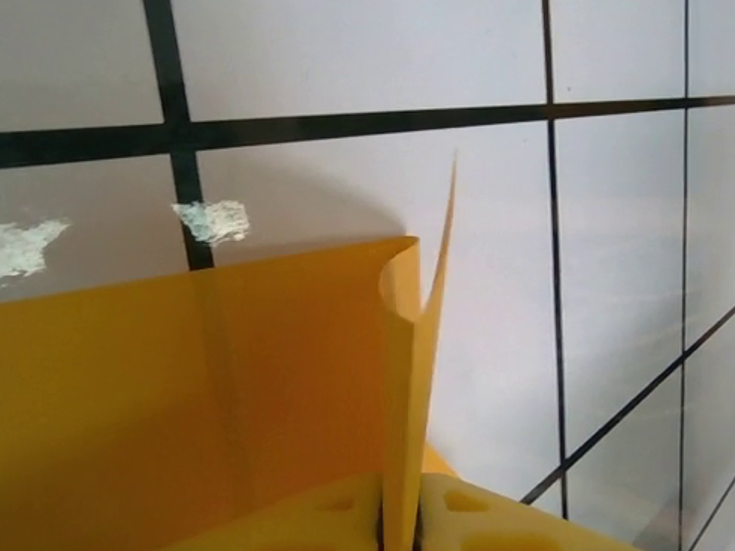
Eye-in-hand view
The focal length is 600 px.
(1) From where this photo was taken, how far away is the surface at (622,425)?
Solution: Its depth is about 19.7 cm.
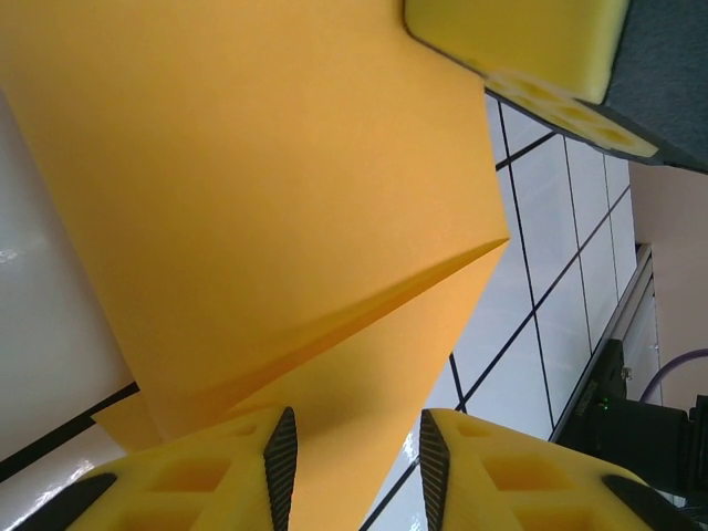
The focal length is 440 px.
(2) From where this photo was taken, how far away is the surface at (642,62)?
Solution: Its depth is about 7.4 cm.
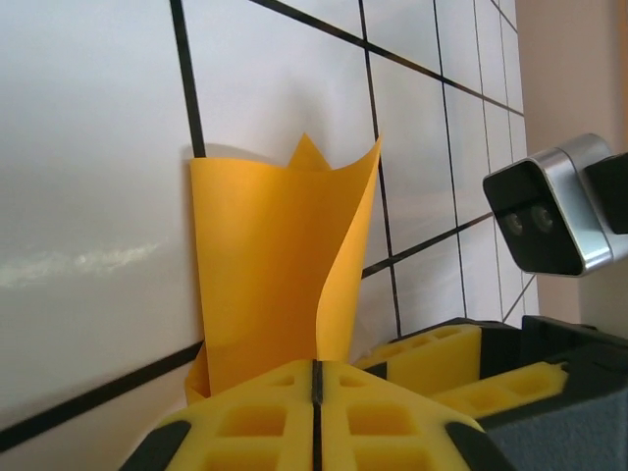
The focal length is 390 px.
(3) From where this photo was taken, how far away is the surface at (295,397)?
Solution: Its depth is about 7.1 cm.
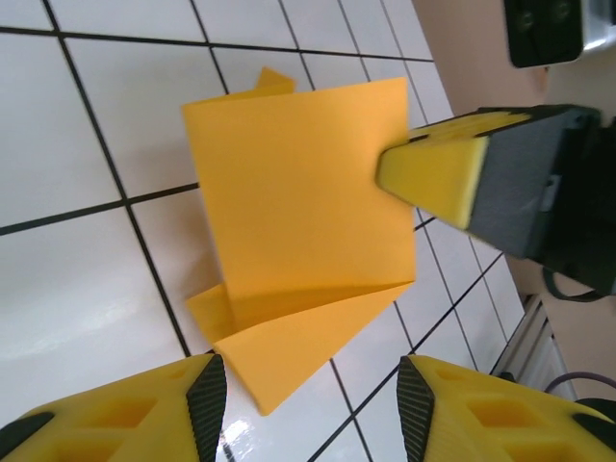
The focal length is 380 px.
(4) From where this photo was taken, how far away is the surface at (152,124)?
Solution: Its depth is about 23.6 cm.
